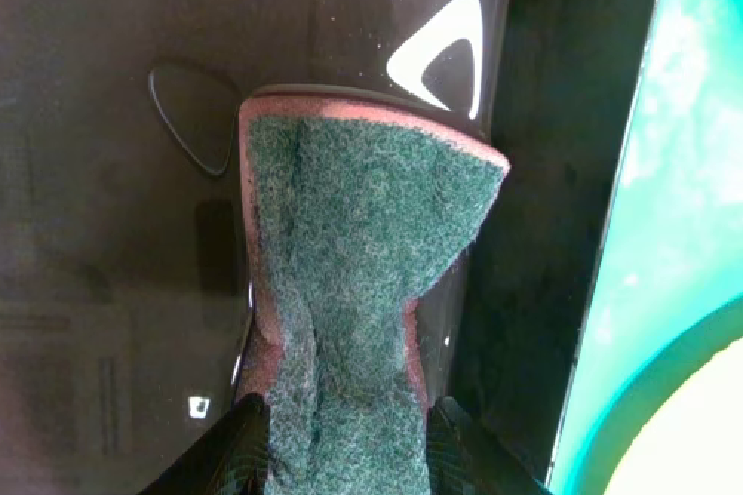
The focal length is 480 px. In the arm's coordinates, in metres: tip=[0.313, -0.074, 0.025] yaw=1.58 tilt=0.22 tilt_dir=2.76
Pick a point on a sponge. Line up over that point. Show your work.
Sponge: at (372, 185)
Going straight down, the gripper lands at: (342, 398)
Error right in the picture ≈ 0.004 m
Error up in the picture ≈ 0.046 m
Picture right, in the arm's axes = (cos(yaw), sin(yaw)) = (cos(1.58), sin(1.58)) = (-0.009, 1.000)
Picture up, in the arm's axes = (-sin(yaw), cos(yaw)) = (-1.000, -0.009)
Move = error right · picture right + error up · picture up = 0.004 · (-0.009, 1.000) + 0.046 · (-1.000, -0.009) = (-0.046, 0.004) m
Target = tip + move = (0.313, -0.074) + (-0.046, 0.004) = (0.267, -0.070) m
Distance to move = √((-0.046)² + 0.004²) = 0.046 m
Lined up to begin with (within 0.02 m)? 0.046 ≥ 0.02, so no
